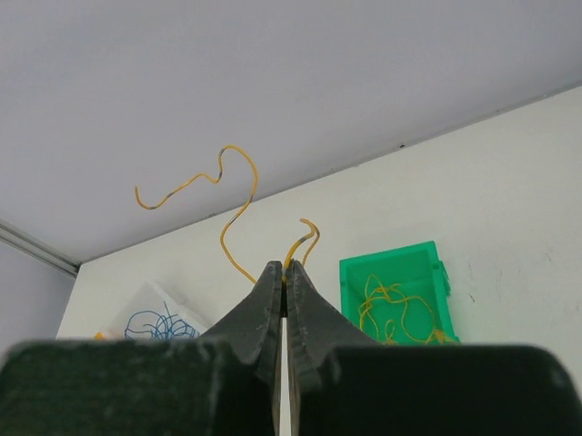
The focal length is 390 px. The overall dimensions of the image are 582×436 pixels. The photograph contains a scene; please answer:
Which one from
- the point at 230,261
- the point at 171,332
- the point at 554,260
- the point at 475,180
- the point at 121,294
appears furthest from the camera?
the point at 121,294

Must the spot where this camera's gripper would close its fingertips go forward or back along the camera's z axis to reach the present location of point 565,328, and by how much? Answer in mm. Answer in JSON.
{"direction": "forward", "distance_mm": 273}

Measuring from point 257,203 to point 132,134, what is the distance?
25.5 centimetres

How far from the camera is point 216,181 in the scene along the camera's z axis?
742mm

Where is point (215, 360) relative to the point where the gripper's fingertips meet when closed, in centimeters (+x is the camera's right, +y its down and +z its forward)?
(-0.4, -0.7, -11.6)

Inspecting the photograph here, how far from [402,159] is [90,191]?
58.7 cm

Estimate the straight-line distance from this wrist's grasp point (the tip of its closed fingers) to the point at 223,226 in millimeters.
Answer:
637

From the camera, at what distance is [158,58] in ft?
1.819

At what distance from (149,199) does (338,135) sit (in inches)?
15.44

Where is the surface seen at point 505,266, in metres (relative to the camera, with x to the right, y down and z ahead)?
(0.266, 0.060, 0.487)

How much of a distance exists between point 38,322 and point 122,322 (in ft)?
1.110

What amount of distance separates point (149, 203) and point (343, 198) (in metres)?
0.393

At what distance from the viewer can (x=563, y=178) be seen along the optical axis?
1.696 ft

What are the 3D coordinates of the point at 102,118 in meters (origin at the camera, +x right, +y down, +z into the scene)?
(-0.306, -0.161, 0.631)

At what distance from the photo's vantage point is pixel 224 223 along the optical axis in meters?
0.777

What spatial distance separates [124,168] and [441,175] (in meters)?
0.549

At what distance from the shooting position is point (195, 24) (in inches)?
20.49

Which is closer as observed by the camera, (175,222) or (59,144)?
(59,144)

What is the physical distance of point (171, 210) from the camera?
804 mm

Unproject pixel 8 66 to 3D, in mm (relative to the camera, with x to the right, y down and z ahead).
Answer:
(-408, -219, 560)

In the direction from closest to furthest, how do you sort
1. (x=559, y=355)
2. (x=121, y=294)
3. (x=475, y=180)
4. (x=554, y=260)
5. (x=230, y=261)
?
1. (x=559, y=355)
2. (x=554, y=260)
3. (x=475, y=180)
4. (x=230, y=261)
5. (x=121, y=294)

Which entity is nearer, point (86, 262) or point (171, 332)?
point (171, 332)

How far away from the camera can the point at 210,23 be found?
51.9 centimetres

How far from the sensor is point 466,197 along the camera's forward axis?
0.565 meters

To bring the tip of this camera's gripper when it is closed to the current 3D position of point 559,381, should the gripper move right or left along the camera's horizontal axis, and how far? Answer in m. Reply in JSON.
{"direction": "right", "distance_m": 0.024}

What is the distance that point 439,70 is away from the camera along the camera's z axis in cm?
57.7
